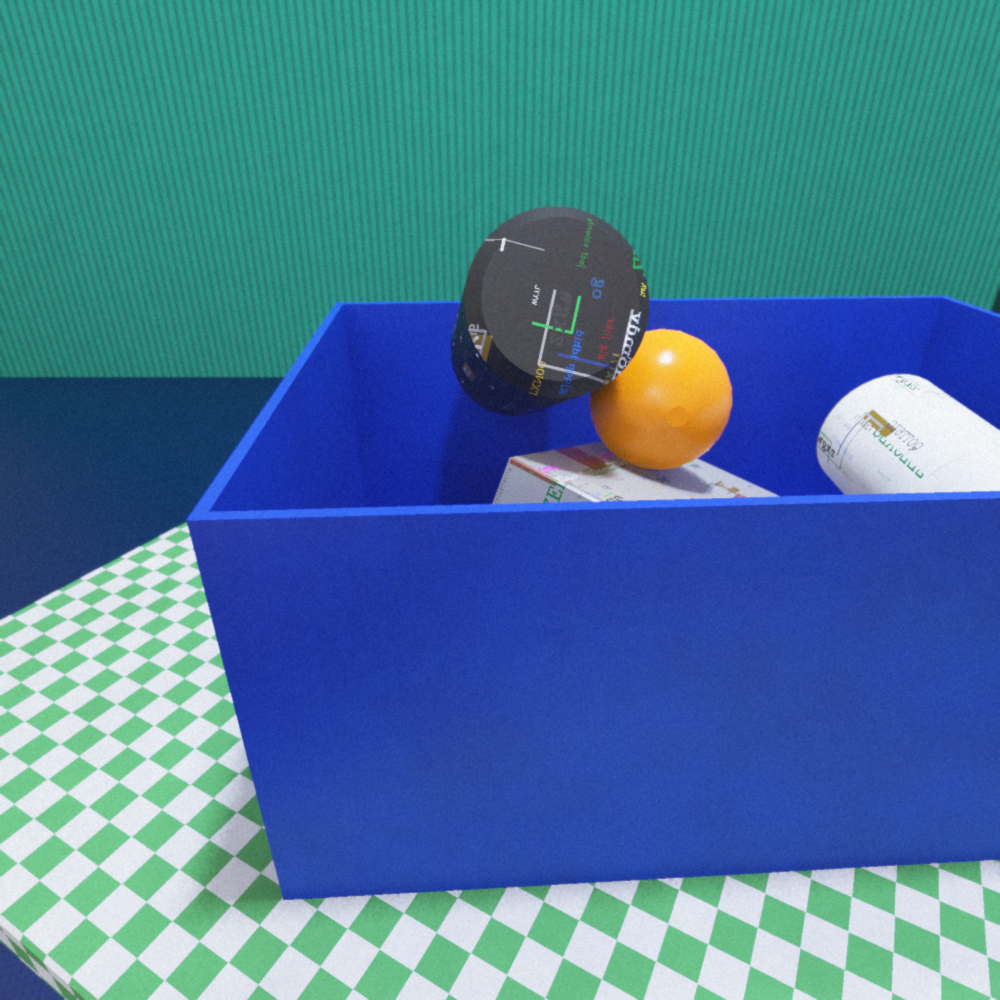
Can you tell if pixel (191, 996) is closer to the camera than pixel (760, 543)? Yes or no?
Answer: no
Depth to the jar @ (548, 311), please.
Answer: 25.5 cm
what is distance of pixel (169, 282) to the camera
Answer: 303.2 cm
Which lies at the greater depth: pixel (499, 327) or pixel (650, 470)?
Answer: pixel (650, 470)
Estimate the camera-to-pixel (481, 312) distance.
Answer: 25.3 cm
